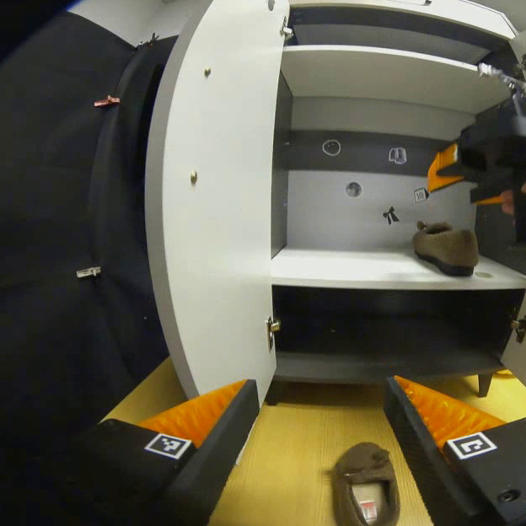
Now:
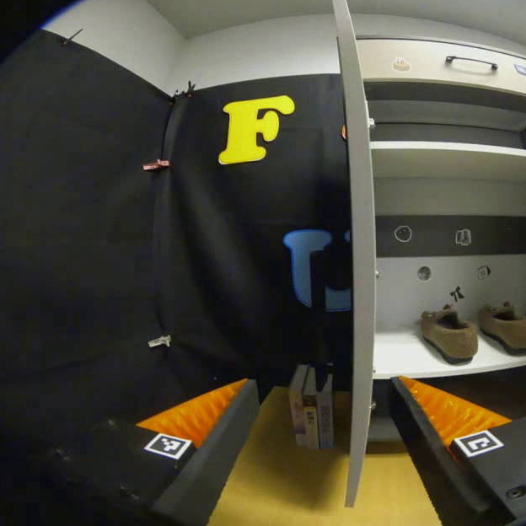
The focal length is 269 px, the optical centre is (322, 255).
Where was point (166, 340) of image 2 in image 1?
[95, 272]
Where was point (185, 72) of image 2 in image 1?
[155, 27]
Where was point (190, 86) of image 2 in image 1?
[153, 37]
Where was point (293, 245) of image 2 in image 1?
hidden
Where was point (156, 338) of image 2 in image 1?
[85, 268]
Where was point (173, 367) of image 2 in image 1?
[101, 299]
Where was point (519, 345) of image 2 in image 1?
[457, 261]
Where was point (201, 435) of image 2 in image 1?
on the gripper
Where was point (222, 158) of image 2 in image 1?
hidden
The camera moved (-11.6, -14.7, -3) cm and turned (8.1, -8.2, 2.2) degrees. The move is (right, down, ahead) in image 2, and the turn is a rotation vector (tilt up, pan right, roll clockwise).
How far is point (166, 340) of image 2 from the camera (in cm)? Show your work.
Match in image 1: (95, 272)
Lens distortion: too large to triangulate
Depth ≈ 80.7 cm
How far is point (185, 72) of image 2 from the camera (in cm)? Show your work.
Match in image 1: (155, 27)
Lens distortion: too large to triangulate
Depth ≈ 94.1 cm
